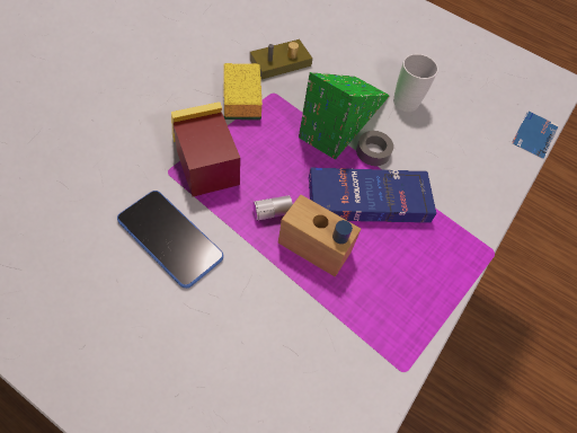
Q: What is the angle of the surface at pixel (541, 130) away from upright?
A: 90°.
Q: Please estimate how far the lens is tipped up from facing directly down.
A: 32°.
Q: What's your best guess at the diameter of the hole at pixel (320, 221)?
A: 20 mm.
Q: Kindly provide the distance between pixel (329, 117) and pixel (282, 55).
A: 201 mm.
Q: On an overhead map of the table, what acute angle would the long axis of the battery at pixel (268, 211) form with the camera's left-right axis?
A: 15°.
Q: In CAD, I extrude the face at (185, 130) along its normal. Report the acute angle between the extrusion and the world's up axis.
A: 0°.
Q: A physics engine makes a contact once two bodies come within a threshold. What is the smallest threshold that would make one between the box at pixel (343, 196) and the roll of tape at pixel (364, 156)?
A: 25 mm.
